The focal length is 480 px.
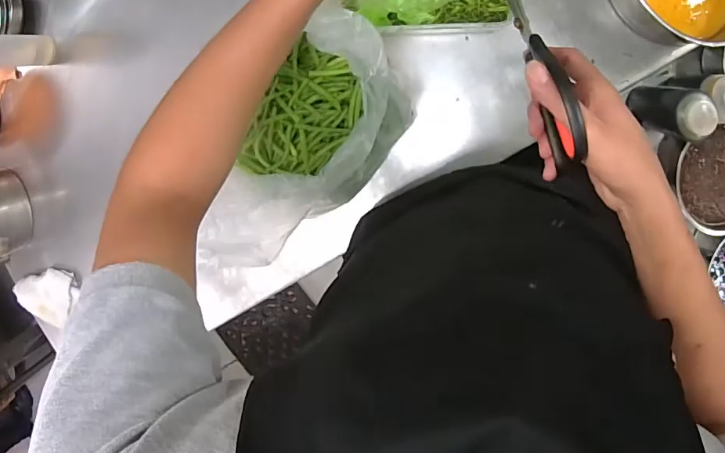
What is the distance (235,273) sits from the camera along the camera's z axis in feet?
2.41

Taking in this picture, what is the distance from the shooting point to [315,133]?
22.15 inches

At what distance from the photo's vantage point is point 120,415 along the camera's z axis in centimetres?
20.5

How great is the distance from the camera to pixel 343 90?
547mm

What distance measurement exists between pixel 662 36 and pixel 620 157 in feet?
1.10

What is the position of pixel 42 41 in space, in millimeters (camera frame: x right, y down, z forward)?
(-582, -330, 683)

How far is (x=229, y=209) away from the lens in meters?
0.54

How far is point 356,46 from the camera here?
1.455 feet

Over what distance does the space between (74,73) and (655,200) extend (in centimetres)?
88.2

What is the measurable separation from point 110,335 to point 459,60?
517 mm

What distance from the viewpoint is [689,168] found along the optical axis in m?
0.53

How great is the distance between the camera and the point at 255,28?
345mm

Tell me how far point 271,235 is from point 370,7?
295mm

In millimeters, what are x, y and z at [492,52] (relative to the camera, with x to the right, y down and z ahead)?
(164, -223, 572)

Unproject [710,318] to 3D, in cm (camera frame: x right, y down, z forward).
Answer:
(28.1, 7.6, 31.2)

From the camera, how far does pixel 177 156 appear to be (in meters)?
0.34
